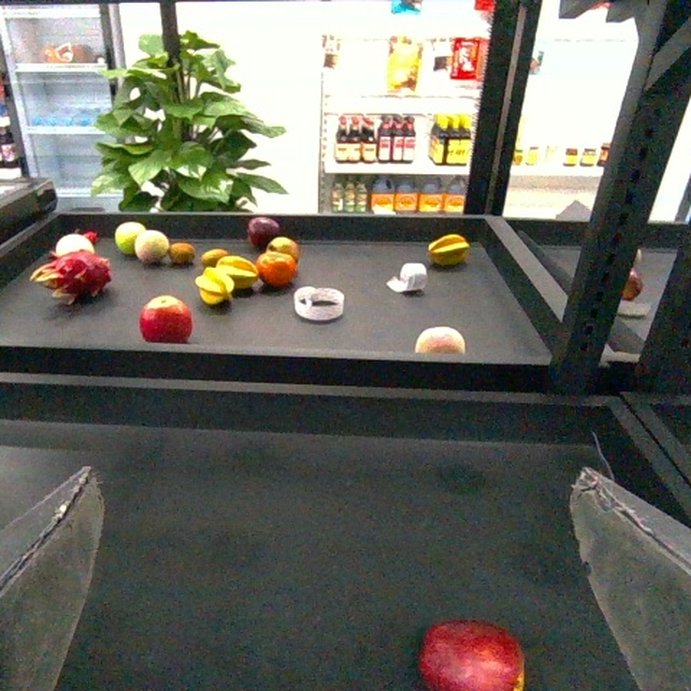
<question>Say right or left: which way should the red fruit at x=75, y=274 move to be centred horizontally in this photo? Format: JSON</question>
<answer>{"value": "right"}</answer>
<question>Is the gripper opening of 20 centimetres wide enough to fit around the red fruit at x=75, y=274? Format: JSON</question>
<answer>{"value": true}</answer>
